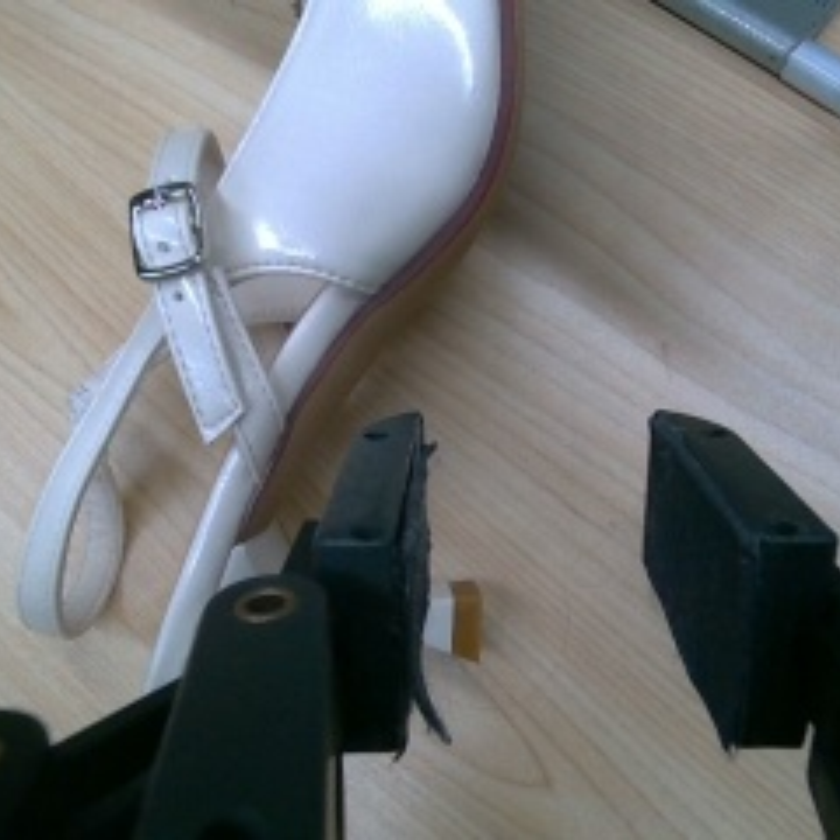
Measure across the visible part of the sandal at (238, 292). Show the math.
Physical span ≈ 5.0 cm
Edge pixels: (134, 231), (363, 367)
Apparent span = √((363 − 134)² + (367 − 231)²) = 266 px
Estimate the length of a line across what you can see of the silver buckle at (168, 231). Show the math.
Physical span ≈ 1.1 cm
Edge pixels: (134, 231), (201, 231)
Apparent span = 201 − 134 = 67 px
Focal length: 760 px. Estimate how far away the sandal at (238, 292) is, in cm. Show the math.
Distance from the camera = focal length × physical span ÷ apparent span = 760 × 5.0 ÷ 266 = 14.3 cm
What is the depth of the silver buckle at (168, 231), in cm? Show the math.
Distance from the camera = focal length × physical span ÷ apparent span = 760 × 1.1 ÷ 67 = 12.5 cm
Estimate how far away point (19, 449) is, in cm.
20.2
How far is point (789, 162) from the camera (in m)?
0.208
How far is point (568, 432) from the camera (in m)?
0.195
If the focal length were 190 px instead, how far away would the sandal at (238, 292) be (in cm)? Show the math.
Distance from the camera = focal length × physical span ÷ apparent span = 190 × 5.0 ÷ 266 = 3.6 cm
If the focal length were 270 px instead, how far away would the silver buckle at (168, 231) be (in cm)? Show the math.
Distance from the camera = focal length × physical span ÷ apparent span = 270 × 1.1 ÷ 67 = 4.4 cm
